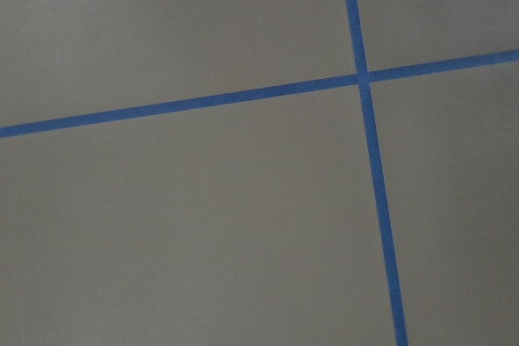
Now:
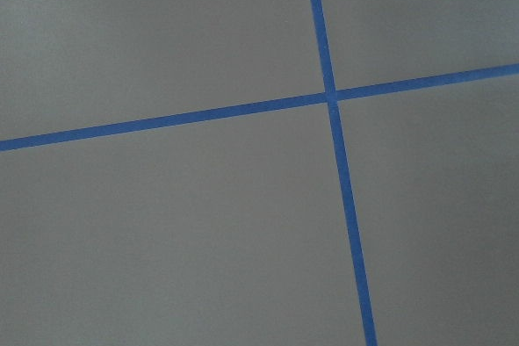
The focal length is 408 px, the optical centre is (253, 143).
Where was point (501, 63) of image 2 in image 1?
out of view
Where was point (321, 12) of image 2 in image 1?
out of view
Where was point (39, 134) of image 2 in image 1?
[60, 118]
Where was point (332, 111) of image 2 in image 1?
[363, 94]
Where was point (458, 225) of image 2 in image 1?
[498, 215]
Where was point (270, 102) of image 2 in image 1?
[298, 84]
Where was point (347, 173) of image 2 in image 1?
[379, 159]
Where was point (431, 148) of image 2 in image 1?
[470, 133]
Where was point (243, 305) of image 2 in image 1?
[269, 295]
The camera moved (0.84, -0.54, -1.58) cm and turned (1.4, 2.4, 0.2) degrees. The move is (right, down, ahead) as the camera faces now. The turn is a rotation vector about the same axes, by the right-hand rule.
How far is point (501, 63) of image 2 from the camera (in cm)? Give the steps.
Same point in image 1: out of view, so can't triangulate
Depth ≈ 37.9 cm
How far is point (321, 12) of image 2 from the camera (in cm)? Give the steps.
Same point in image 1: out of view, so can't triangulate
Depth ≈ 38.7 cm
